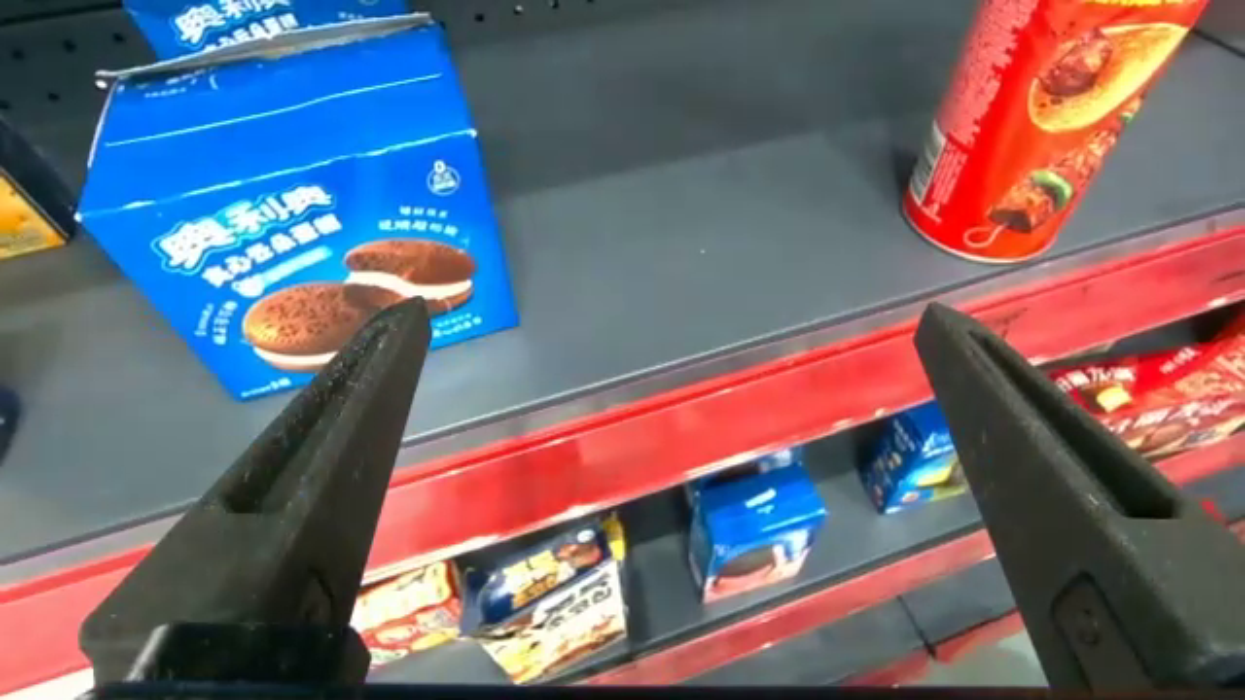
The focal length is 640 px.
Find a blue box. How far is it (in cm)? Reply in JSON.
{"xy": [292, 214], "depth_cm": 19.0}
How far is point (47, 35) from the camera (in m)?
0.341
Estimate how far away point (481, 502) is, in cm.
22.9
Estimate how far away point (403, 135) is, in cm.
18.8
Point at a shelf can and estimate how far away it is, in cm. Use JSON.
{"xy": [1030, 117], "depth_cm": 22.5}
